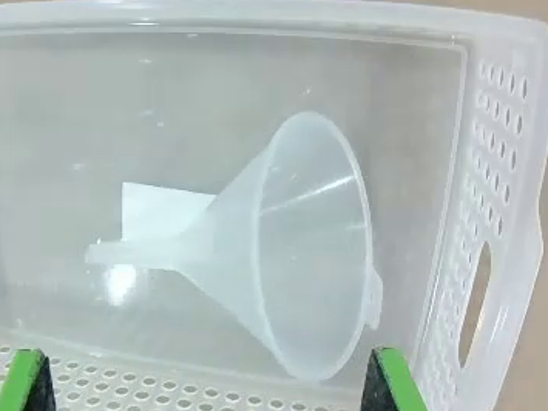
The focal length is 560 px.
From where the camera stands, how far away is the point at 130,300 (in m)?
0.298

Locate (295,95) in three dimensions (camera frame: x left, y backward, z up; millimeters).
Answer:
(-10, -246, 49)

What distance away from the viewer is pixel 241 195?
10.50 inches

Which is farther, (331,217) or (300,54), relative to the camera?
(331,217)

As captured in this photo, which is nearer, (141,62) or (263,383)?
(141,62)

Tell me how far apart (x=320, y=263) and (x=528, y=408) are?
0.154m

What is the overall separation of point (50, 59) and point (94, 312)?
0.144 metres

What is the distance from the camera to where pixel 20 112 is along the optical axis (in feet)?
0.874

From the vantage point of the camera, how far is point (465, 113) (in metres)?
0.234

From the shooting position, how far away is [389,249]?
0.265m

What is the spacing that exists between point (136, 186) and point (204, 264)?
0.053m

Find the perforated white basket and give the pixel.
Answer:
(189, 19)

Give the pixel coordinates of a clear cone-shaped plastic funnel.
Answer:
(304, 244)

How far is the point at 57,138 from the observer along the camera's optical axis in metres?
0.269

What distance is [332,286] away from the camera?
0.277 m

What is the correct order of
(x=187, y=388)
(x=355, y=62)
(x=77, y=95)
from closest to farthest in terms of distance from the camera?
1. (x=355, y=62)
2. (x=77, y=95)
3. (x=187, y=388)

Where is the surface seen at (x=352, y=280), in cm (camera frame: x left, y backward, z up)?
(-4.0, -27.4, -3.7)

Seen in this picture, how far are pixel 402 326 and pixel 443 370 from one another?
37mm

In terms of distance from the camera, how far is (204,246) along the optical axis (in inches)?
10.99
